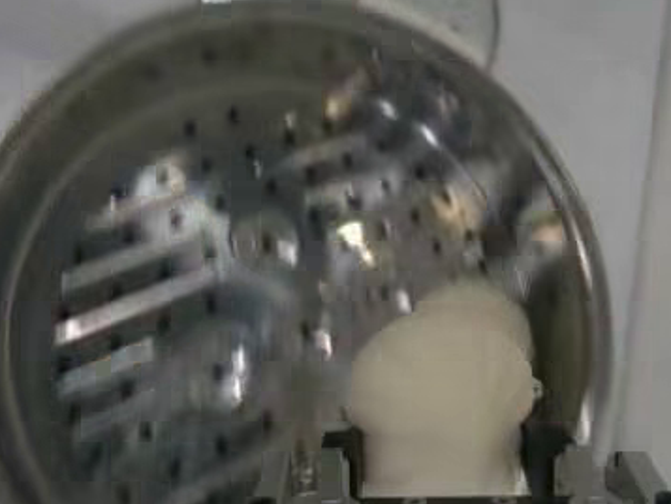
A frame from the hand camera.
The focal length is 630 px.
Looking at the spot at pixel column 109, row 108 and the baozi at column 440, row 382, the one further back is the spot at pixel column 109, row 108.
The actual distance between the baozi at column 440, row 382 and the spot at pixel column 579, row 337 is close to 0.120 metres.
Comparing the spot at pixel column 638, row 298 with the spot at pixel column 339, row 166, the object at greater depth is the spot at pixel column 638, row 298.
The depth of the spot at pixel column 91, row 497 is 0.293 metres.
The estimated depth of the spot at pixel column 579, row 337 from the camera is 0.303 metres.
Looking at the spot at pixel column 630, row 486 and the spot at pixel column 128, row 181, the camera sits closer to the spot at pixel column 630, row 486.
